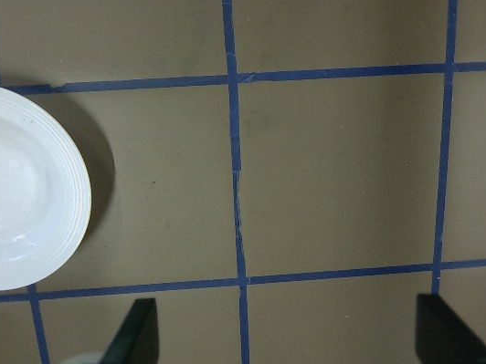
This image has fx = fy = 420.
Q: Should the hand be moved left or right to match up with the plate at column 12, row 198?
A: Left
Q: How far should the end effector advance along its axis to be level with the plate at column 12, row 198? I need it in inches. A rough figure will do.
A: 12 in
